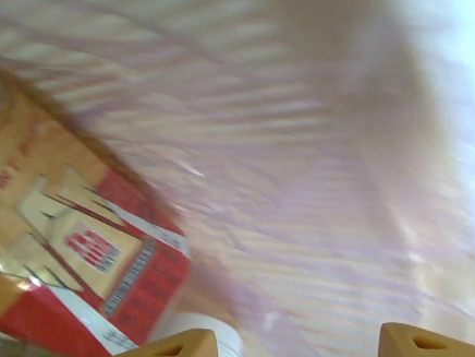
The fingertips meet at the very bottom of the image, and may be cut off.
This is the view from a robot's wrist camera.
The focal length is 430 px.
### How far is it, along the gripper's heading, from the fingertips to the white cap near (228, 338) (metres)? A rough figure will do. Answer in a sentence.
The white cap near (228, 338) lies ahead of the gripper tips, along the gripper axis, by 0.06 metres.

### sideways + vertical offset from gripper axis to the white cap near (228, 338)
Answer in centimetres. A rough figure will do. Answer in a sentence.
It's 3 centimetres left and 6 centimetres down in the gripper's frame.

